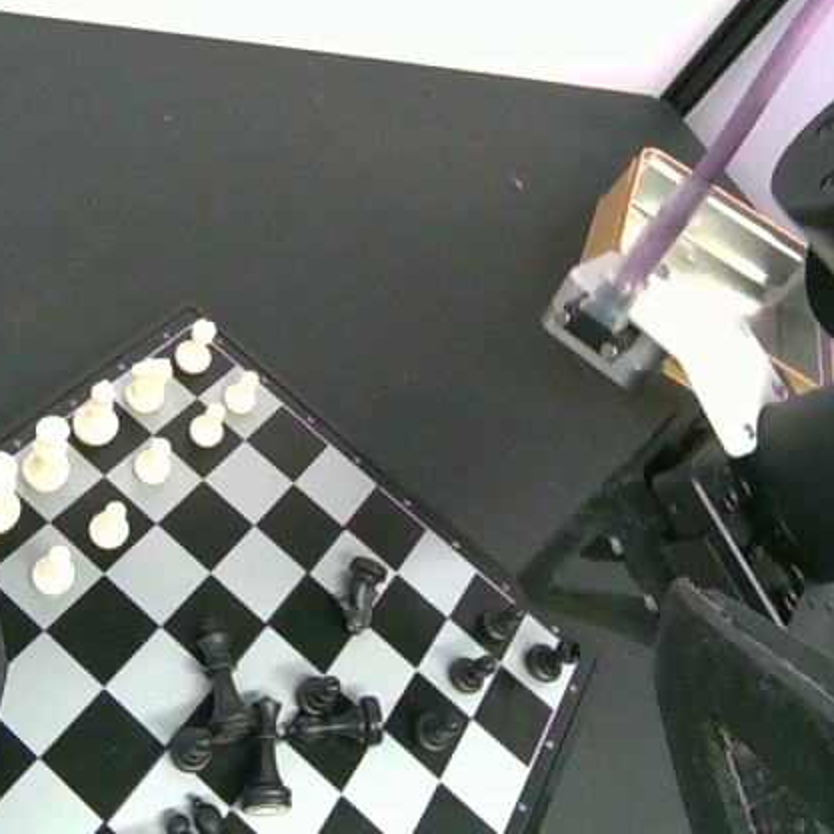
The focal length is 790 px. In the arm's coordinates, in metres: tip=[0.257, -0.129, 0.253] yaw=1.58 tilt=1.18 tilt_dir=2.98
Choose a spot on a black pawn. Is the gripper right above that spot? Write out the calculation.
Black pawn: at (269, 799)
Going straight down, the gripper lands: below the picture
Gap right in the picture: about 0.058 m
Gap up in the picture: about 0.022 m
Picture right, in the arm's axes = (cos(yaw), sin(yaw)) = (cos(1.58), sin(1.58)) = (-0.009, 1.000)
Picture up, in the arm's axes = (-sin(yaw), cos(yaw)) = (-1.000, -0.009)
Move = gap right * picture right + gap up * picture up = 0.058 * (-0.009, 1.000) + 0.022 * (-1.000, -0.009) = (-0.023, 0.058) m
New position = tip + move = (0.257, -0.129) + (-0.023, 0.058) = (0.234, -0.071) m
Distance to move = sqrt((-0.023)^2 + 0.058^2) = 0.062 m
Lined up (within 0.02 m)? 0.062 >= 0.02, so no
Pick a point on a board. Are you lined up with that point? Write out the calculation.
Board: at (259, 519)
Going straight down, the gripper lands: below the picture
Gap right in the picture: about 0.051 m
Gap up in the picture: about 0.140 m
Picture right, in the arm's axes = (cos(yaw), sin(yaw)) = (cos(1.58), sin(1.58)) = (-0.009, 1.000)
Picture up, in the arm's axes = (-sin(yaw), cos(yaw)) = (-1.000, -0.009)
Move = gap right * picture right + gap up * picture up = 0.051 * (-0.009, 1.000) + 0.140 * (-1.000, -0.009) = (-0.140, 0.050) m
New position = tip + move = (0.257, -0.129) + (-0.140, 0.050) = (0.117, -0.079) m
Distance to move = sqrt((-0.140)^2 + 0.050^2) = 0.149 m
Lined up (within 0.02 m)? 0.149 >= 0.02, so no
